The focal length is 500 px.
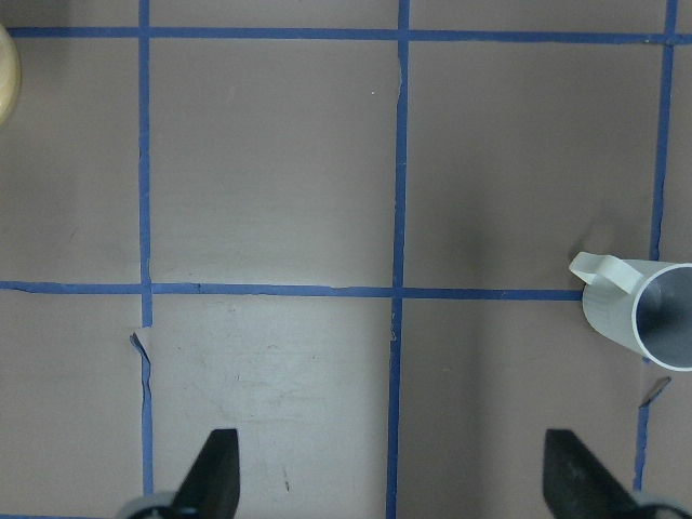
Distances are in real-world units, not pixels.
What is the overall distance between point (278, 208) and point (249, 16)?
6.98 inches

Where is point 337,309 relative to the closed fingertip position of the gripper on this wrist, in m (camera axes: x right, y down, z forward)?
(-0.023, -0.011, 0.321)

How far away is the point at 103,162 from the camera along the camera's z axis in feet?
1.55

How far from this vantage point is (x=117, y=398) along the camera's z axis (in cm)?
49.2

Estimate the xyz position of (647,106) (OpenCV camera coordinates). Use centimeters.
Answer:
(27.6, -14.3, 46.2)

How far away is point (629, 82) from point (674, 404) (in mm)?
310

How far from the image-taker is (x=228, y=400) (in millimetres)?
490

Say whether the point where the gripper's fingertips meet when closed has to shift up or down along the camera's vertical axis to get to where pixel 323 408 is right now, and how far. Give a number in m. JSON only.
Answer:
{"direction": "down", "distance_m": 0.086}

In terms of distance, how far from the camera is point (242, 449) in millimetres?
494

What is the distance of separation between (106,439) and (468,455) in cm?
35.7

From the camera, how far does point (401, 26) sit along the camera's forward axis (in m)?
0.46

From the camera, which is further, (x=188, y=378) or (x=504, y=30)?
(x=188, y=378)

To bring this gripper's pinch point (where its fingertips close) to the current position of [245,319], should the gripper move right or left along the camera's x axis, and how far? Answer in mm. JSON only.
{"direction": "left", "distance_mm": 112}

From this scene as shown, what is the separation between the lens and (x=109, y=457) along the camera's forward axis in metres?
0.50

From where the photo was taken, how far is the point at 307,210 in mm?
475

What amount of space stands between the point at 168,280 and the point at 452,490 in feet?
1.13

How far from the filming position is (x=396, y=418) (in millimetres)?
489

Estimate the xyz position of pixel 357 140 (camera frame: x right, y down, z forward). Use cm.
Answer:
(0.8, -11.4, 46.9)

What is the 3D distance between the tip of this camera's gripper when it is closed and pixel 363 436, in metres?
0.35

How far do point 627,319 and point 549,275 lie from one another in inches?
3.81

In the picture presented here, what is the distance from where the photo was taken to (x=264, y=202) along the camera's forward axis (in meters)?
0.47

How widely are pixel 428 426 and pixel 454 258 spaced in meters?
0.17

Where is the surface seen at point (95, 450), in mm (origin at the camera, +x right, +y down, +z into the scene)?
(-251, 187, 496)
